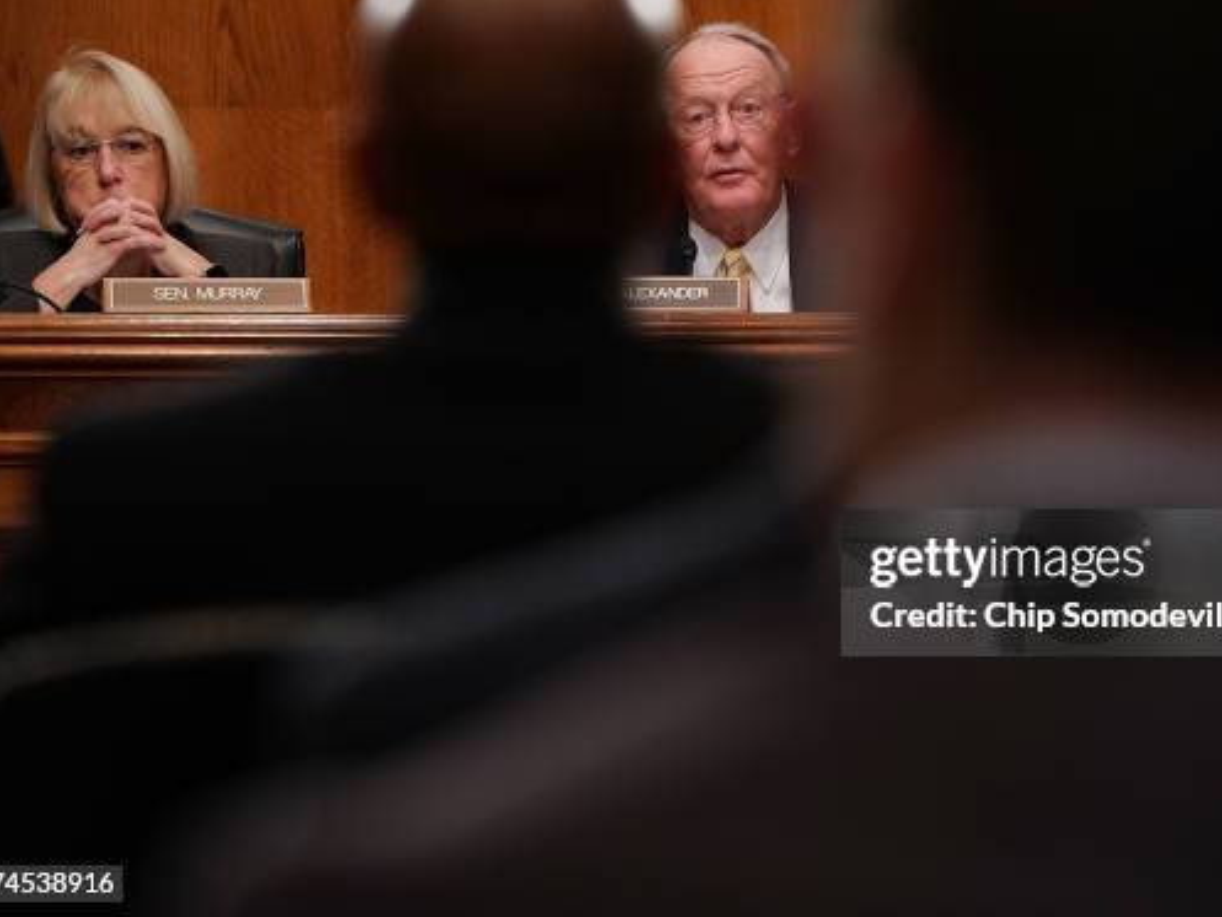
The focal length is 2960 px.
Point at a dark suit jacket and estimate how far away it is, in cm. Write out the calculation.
Pixel: (370, 463)
Edge pixels: (1, 574), (746, 374)
Size in the image = sqrt((746 - 1)^2 + (574 - 374)^2) = 771 px
Actual size: about 60.0 cm
Depth = focal length * actual size / size in the image = 2960 * 60.0 / 771 = 230.4 cm
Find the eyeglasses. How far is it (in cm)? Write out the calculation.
Pixel: (711, 116)
Edge pixels: (672, 124), (783, 99)
Size in the image = sqrt((783 - 672)^2 + (124 - 99)^2) = 114 px
Actual size: about 15.0 cm
Depth = focal length * actual size / size in the image = 2960 * 15.0 / 114 = 389.5 cm
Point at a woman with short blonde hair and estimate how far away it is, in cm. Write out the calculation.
Pixel: (121, 99)
Edge pixels: (33, 119), (193, 143)
Size in the image = sqrt((193 - 33)^2 + (143 - 119)^2) = 162 px
Actual size: about 24.3 cm
Depth = focal length * actual size / size in the image = 2960 * 24.3 / 162 = 444.0 cm
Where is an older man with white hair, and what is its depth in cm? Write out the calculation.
Pixel: (736, 163)
Edge pixels: (716, 23), (756, 310)
Size in the image = sqrt((756 - 716)^2 + (310 - 23)^2) = 290 px
Actual size: about 36.8 cm
Depth = focal length * actual size / size in the image = 2960 * 36.8 / 290 = 375.6 cm
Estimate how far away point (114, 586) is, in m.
2.310
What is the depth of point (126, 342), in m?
2.784
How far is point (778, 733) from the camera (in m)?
1.587
